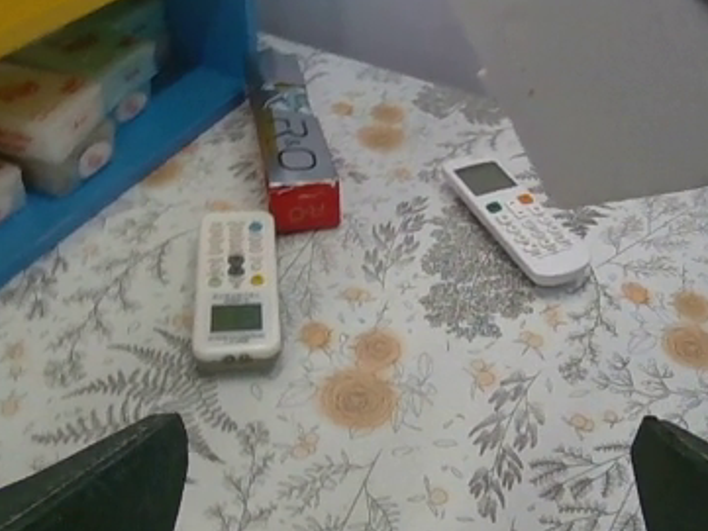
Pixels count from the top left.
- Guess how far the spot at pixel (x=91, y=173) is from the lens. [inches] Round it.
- 22 inches
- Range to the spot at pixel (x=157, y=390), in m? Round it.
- 0.44 metres
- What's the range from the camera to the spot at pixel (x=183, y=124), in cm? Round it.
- 63 centimetres
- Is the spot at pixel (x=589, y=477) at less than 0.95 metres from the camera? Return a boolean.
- true
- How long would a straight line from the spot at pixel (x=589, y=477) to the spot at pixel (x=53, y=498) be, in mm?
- 350 millimetres
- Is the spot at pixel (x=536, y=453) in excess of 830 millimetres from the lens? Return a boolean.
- false
